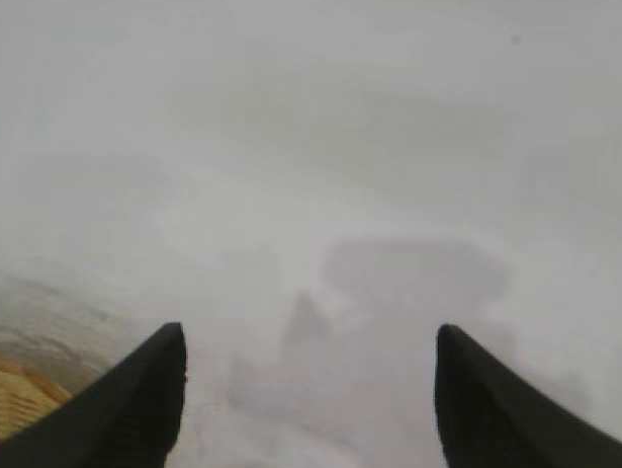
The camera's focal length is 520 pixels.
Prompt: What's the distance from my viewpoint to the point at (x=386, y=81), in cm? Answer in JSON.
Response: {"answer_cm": 26.9}

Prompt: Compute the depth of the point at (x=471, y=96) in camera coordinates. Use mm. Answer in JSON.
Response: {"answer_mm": 259}

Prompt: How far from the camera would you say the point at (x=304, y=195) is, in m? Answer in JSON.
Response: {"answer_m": 0.266}

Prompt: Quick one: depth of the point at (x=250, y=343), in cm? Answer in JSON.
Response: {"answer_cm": 25.6}

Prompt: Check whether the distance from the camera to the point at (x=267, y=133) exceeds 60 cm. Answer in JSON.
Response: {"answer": false}

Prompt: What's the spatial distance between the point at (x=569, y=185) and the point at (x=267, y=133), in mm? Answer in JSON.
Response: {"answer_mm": 151}

